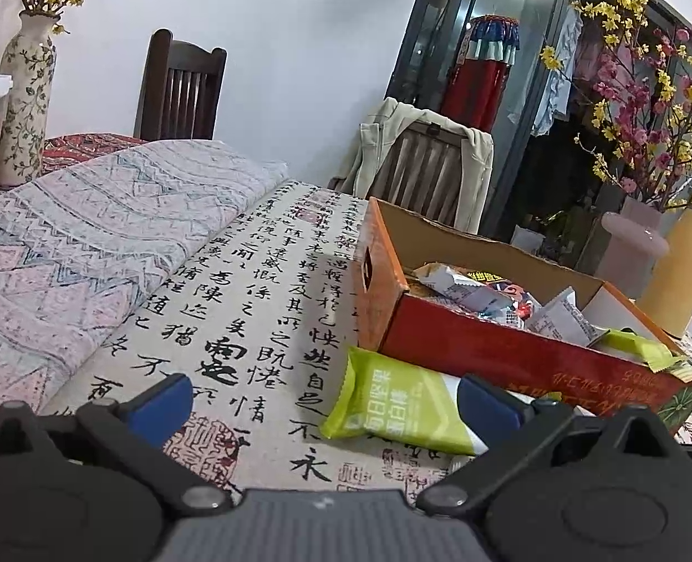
1. Estimate the extra distance from the camera to the point at (588, 49) compared with the point at (379, 11). Use cm. Answer in JSON.
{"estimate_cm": 51.9}
2. Which is farther from the spot the photo was taken from, the point at (387, 257) or the point at (311, 483)? Answer in JSON.
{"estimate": "point at (387, 257)"}
3. Between the point at (311, 483) and the point at (485, 389), how far is it? Use cm. Answer in JSON.
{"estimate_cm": 10.1}
